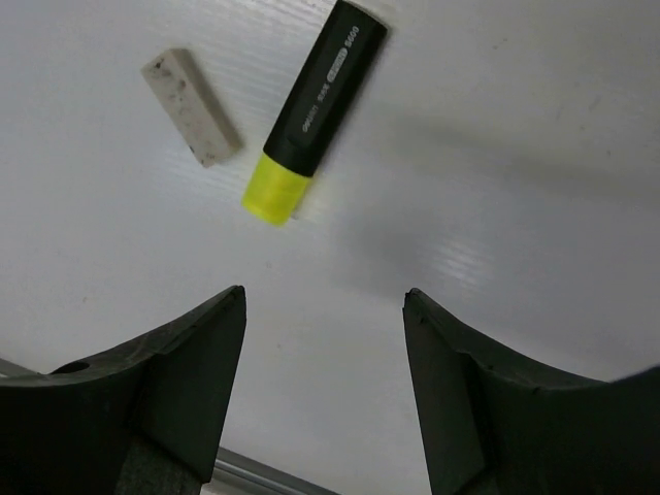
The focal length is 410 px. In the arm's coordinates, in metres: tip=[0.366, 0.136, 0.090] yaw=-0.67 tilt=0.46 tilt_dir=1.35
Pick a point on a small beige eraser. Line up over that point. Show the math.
Small beige eraser: pixel (172, 76)
Where the gripper would land: (358, 221)
Offset right in the picture ~ -0.087 m
Offset up in the picture ~ 0.070 m
Picture right, in the arm's axes = (cos(yaw), sin(yaw)) = (cos(-0.67), sin(-0.67)) = (0.784, -0.621)
Picture up, in the arm's axes = (-sin(yaw), cos(yaw)) = (0.621, 0.784)
Move = offset right * picture right + offset up * picture up = -0.087 * (0.784, -0.621) + 0.070 * (0.621, 0.784) = (-0.025, 0.109) m
Target = tip + move = (0.366, 0.136) + (-0.025, 0.109) = (0.341, 0.245) m
Length of the move = sqrt((-0.025)**2 + 0.109**2) = 0.112 m
Lined up before moving (within 0.02 m)? 0.112 >= 0.02, so no
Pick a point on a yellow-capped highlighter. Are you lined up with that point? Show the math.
Yellow-capped highlighter: pixel (333, 72)
Where the gripper would land: (358, 221)
Offset right in the picture ~ -0.010 m
Offset up in the picture ~ 0.072 m
Picture right, in the arm's axes = (cos(yaw), sin(yaw)) = (cos(-0.67), sin(-0.67)) = (0.784, -0.621)
Picture up, in the arm's axes = (-sin(yaw), cos(yaw)) = (0.621, 0.784)
Move = offset right * picture right + offset up * picture up = -0.010 * (0.784, -0.621) + 0.072 * (0.621, 0.784) = (0.037, 0.063) m
Target = tip + move = (0.366, 0.136) + (0.037, 0.063) = (0.403, 0.199) m
Length of the move = sqrt(0.037**2 + 0.063**2) = 0.073 m
Lined up (within 0.02 m)? 0.073 >= 0.02, so no
